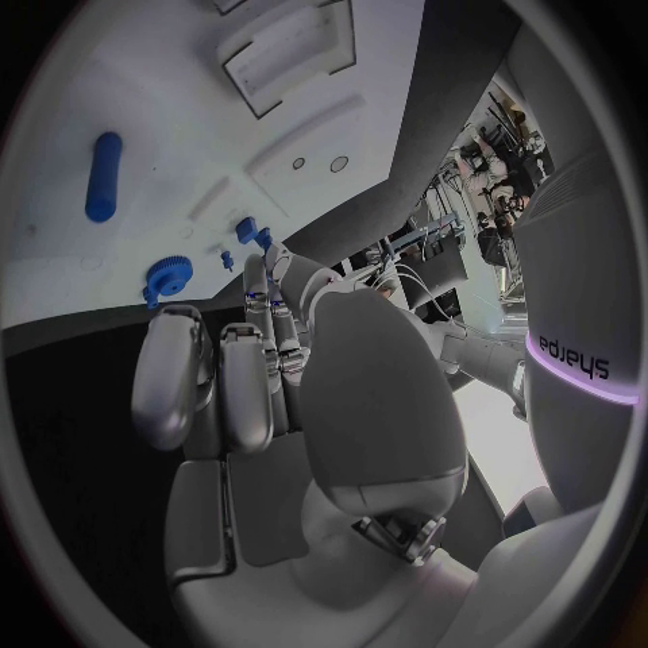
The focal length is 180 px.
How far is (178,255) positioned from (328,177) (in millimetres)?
196

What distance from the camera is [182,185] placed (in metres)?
0.106

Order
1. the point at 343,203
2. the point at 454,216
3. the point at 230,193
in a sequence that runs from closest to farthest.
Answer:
the point at 230,193 → the point at 343,203 → the point at 454,216

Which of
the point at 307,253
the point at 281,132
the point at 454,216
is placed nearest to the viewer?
the point at 281,132

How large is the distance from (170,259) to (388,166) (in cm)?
31.1

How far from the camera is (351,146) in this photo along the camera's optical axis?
15.6 cm

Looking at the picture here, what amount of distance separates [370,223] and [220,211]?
384 mm

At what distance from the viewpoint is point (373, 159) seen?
19.5 cm

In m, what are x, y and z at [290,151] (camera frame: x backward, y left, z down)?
(-0.132, 0.024, -0.120)

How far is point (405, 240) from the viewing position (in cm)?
117.7

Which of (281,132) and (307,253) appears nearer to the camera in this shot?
(281,132)

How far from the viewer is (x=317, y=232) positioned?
35.7cm

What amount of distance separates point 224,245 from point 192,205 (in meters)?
0.085

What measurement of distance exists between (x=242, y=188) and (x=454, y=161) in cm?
278.4

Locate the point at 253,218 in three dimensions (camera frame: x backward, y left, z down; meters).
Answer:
(-0.192, 0.077, -0.099)

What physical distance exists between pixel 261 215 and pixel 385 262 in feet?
4.074

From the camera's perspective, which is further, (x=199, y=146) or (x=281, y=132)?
(x=281, y=132)

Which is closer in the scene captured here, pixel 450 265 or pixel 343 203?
pixel 343 203

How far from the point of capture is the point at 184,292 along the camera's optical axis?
10.22 inches

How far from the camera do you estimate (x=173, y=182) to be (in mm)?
98

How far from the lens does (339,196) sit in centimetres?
24.7

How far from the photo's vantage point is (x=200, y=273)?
9.57 inches

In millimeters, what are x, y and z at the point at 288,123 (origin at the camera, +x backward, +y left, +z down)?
(-108, 24, -124)
